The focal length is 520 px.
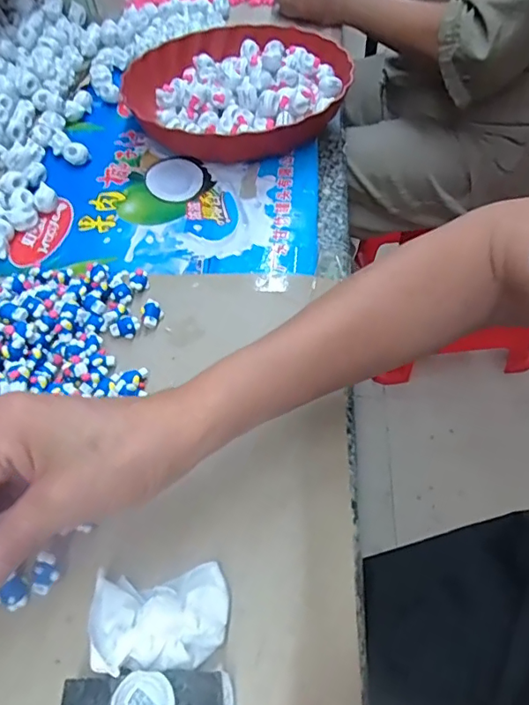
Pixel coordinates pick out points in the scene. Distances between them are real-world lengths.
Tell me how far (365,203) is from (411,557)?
0.588 metres

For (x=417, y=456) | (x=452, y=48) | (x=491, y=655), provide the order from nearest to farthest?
(x=491, y=655)
(x=452, y=48)
(x=417, y=456)

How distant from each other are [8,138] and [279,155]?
10.90 inches

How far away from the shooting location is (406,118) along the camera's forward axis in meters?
0.848

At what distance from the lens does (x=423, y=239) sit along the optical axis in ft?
1.006

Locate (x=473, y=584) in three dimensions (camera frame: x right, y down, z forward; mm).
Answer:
(160, 178, 394)

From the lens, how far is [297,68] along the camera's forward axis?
57.1 centimetres

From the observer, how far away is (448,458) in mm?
1070

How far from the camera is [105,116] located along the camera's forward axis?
604 millimetres

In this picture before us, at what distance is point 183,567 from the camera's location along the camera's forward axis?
0.284 metres

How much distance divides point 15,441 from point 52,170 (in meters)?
0.411

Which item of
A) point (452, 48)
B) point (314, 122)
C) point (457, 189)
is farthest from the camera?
point (457, 189)

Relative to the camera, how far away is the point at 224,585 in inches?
10.64

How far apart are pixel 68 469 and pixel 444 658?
0.966 feet

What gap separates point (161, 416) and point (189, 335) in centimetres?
15.9

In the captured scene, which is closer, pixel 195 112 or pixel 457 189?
pixel 195 112

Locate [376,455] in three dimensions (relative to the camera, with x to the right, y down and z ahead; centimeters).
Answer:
(23.7, 21.9, 109.6)

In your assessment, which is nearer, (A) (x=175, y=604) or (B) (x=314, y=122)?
(A) (x=175, y=604)

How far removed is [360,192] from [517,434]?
56.9 centimetres

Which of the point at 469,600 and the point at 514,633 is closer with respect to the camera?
the point at 514,633

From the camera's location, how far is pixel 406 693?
1.118 ft

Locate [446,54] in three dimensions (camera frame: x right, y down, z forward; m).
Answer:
(0.229, -0.375, 0.647)

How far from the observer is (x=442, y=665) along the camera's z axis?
1.141 feet
